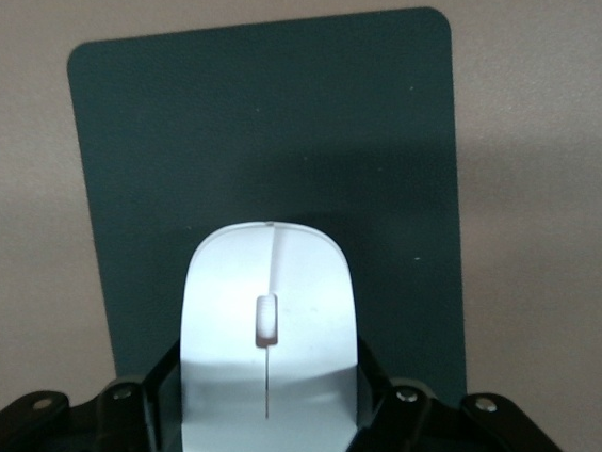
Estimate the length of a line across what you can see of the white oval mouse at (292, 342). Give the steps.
True size ≈ 5.5 cm
Edge pixels: (180, 342), (356, 342)
Size in pixels = 356 - 180 = 176 px
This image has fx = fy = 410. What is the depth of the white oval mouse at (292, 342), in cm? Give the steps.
Depth = focal length · true size / size in pixels = 410 · 5.5 / 176 = 12.8 cm
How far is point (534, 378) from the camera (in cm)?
19.6
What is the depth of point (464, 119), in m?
0.18
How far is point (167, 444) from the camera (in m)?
0.12
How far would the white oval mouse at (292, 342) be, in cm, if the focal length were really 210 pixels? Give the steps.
Depth = focal length · true size / size in pixels = 210 · 5.5 / 176 = 6.6 cm
